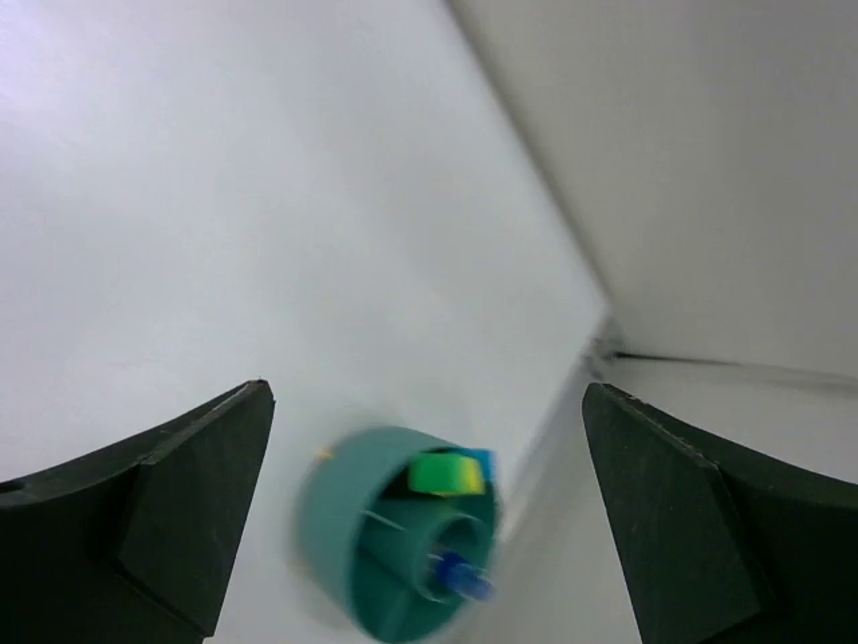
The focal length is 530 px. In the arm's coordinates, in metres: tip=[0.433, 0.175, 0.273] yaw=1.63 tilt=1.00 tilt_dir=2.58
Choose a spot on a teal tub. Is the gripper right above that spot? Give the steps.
Teal tub: at (329, 518)
Spot straight below the gripper: (157, 322)
Error right in the image: about 0.093 m
Error up in the image: about -0.147 m
Image right, in the arm's axes = (cos(yaw), sin(yaw)) = (cos(1.63), sin(1.63)) = (-0.059, 0.998)
Image up, in the arm's axes = (-sin(yaw), cos(yaw)) = (-0.998, -0.059)
Move = error right * image right + error up * image up = 0.093 * (-0.059, 0.998) + (-0.147) * (-0.998, -0.059) = (0.141, 0.101) m
New position = tip + move = (0.433, 0.175) + (0.141, 0.101) = (0.574, 0.276) m
Length of the move = sqrt(0.141^2 + 0.101^2) = 0.173 m
Lined up (within 0.02 m)? 0.173 >= 0.02, so no
